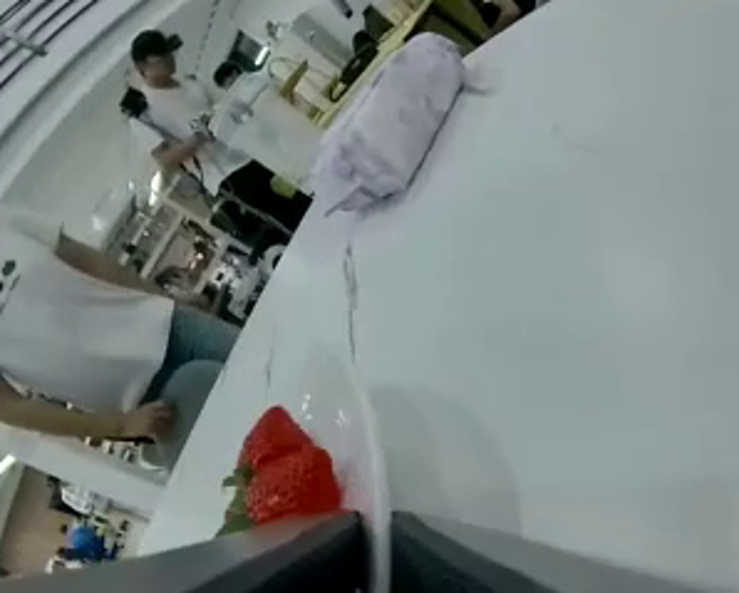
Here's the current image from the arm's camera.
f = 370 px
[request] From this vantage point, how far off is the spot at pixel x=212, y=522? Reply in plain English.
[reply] 11.2 inches, roughly.
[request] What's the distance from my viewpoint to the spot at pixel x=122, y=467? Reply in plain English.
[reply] I'd estimate 91.3 inches.
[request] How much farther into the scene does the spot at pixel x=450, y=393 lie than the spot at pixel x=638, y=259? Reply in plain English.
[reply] Around 1.6 inches, I think.
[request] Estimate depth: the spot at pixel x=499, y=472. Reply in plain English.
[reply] Close to 4.9 inches.
